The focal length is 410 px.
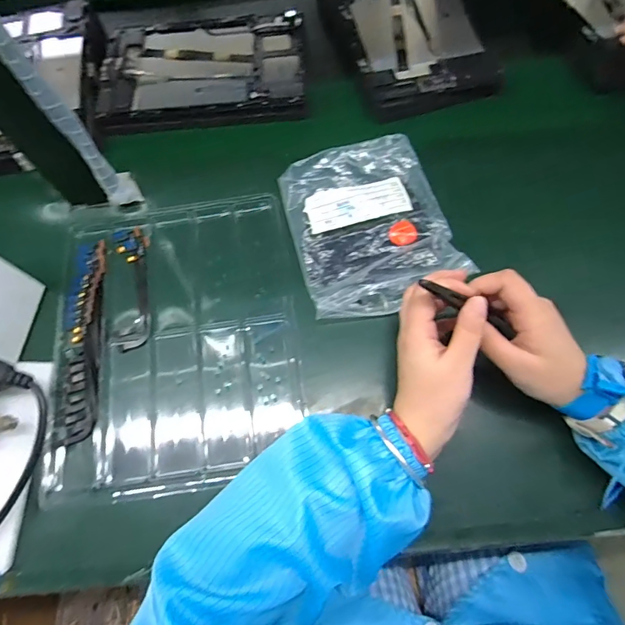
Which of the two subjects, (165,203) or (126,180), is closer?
(126,180)

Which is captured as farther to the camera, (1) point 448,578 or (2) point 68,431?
(1) point 448,578

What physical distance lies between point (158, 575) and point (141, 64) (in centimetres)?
51.9

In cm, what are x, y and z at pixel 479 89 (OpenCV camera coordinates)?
(18.6, -24.9, 45.7)

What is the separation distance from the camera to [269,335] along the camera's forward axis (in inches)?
14.71

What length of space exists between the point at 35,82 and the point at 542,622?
2.146ft

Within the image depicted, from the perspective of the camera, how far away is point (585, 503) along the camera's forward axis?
0.321 meters

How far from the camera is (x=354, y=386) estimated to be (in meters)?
0.354

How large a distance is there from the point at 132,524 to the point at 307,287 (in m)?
0.243

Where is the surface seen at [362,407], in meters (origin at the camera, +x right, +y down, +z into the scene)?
(0.042, 0.080, 0.345)

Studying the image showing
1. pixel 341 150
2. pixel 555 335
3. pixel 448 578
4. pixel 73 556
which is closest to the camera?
pixel 555 335

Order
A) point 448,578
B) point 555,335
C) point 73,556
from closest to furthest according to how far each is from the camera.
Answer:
point 555,335 → point 73,556 → point 448,578

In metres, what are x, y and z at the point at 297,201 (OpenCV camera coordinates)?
(-0.015, -0.110, 0.404)

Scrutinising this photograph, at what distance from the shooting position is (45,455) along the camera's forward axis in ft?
1.120

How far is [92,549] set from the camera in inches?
12.57

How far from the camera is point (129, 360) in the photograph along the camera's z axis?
366 mm

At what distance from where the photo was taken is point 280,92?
45.4cm

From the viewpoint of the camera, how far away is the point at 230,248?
0.409 m

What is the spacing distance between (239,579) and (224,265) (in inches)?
10.31

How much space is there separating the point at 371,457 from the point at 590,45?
50.5 cm

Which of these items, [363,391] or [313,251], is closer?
[363,391]

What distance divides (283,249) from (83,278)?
0.650 feet

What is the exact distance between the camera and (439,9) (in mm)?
476
